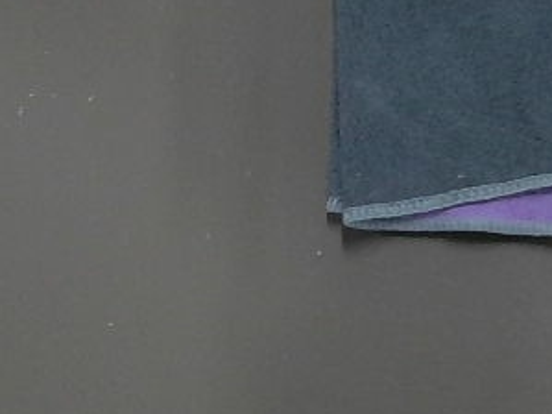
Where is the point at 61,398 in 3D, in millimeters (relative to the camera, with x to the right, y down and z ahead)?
(-90, 81, 370)

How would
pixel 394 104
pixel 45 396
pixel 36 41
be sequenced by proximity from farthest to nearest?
pixel 36 41 → pixel 45 396 → pixel 394 104

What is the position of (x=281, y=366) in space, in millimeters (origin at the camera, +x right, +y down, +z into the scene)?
(2, 65, 346)

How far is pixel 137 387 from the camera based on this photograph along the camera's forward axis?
36.2 cm

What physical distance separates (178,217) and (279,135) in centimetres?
5.6

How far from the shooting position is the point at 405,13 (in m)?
0.348

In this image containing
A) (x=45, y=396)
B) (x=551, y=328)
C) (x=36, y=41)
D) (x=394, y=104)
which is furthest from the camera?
(x=36, y=41)

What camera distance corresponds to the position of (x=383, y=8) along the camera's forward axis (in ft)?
1.152

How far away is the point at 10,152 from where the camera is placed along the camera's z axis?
1.317ft

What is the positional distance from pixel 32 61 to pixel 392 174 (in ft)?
0.589

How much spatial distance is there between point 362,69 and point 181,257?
110 millimetres

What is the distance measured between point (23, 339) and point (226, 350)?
3.61 inches

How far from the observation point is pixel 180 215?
37.2cm

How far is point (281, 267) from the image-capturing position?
0.355m

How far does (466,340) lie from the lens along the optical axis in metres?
0.327

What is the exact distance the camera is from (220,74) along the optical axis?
0.380 m

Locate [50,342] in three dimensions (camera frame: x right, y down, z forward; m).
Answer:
(-0.096, 0.058, 0.377)

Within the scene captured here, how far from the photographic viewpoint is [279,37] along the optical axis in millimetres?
376

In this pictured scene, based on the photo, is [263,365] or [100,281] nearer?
[263,365]

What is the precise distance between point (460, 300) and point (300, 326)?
0.066 meters

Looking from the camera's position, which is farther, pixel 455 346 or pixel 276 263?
pixel 276 263

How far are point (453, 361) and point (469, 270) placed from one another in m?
0.036

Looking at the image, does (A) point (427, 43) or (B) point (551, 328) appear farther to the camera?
(A) point (427, 43)
